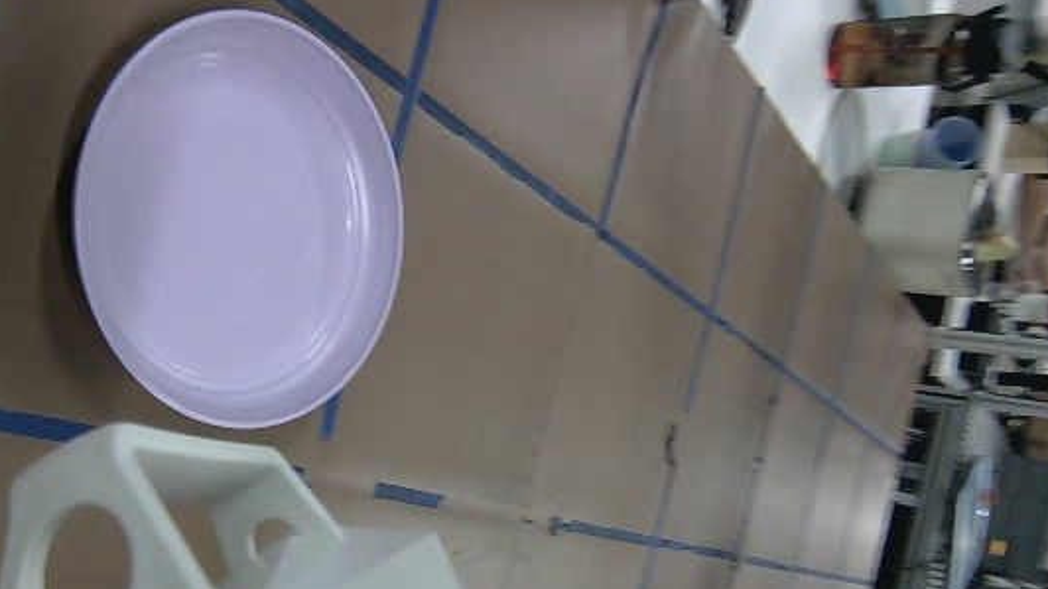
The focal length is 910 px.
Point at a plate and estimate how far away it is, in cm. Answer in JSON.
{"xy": [237, 197], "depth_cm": 45.4}
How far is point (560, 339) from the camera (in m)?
0.707
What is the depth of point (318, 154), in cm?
48.6
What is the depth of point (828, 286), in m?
1.139
